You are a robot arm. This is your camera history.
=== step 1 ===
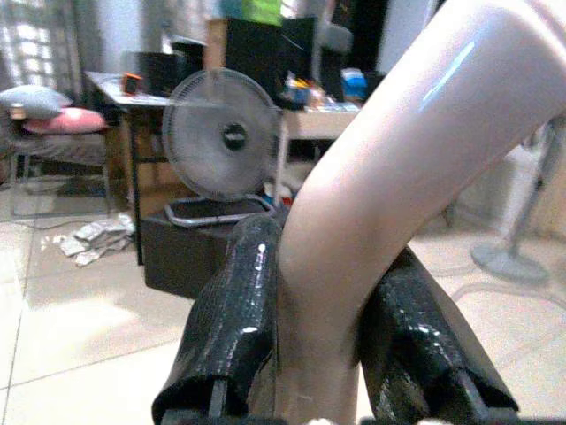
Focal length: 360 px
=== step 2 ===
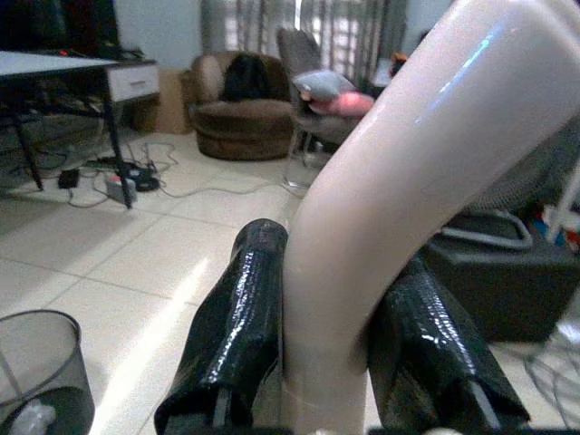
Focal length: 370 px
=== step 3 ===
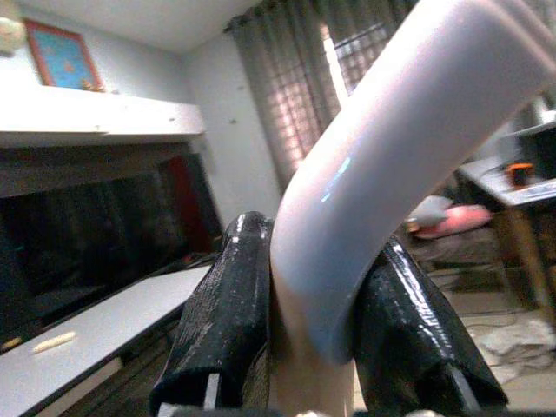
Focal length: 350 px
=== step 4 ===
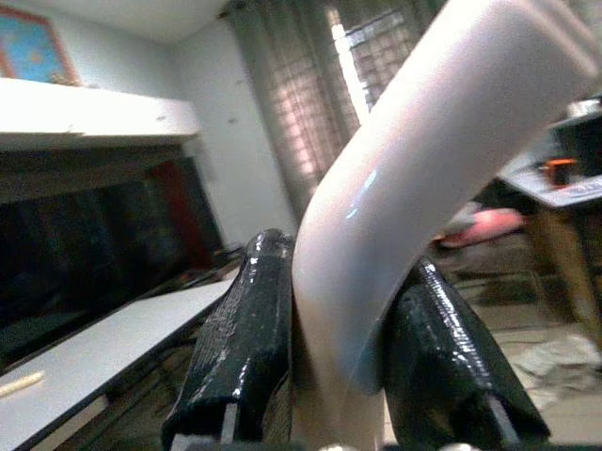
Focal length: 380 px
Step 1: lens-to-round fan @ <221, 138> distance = 115.9 centimeters
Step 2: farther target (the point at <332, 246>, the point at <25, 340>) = the point at <25, 340>
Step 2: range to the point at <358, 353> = 7.5 centimeters
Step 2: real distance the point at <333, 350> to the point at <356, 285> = 1.6 centimeters
